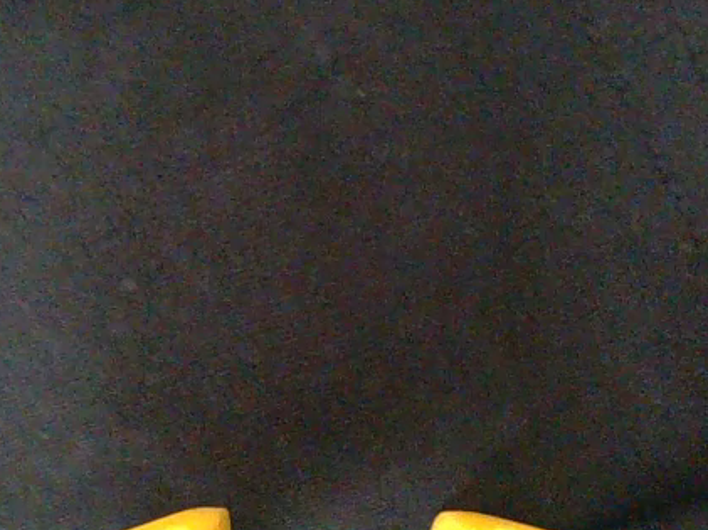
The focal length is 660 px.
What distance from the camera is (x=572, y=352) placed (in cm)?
8.7

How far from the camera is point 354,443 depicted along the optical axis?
93 millimetres

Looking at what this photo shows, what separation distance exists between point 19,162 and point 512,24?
64mm

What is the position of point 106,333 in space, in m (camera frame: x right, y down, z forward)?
(-0.035, 0.010, 0.091)

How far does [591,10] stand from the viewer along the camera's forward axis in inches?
2.91

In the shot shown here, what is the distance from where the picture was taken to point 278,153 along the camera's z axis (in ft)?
0.27

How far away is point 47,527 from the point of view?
0.338 feet

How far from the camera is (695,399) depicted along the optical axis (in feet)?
0.29

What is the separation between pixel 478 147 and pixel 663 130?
0.02m

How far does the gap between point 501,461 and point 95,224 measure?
0.07 m

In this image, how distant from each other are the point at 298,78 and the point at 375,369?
0.04 m

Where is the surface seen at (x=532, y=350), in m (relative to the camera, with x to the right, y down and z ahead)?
(0.024, 0.011, 0.088)

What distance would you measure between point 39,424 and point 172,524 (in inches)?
1.19

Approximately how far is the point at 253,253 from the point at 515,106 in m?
0.04

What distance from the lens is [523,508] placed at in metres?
0.10

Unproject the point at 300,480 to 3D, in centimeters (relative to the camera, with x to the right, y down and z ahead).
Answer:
(-0.8, 3.2, 9.6)

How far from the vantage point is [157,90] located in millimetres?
81

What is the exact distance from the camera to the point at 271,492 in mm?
96
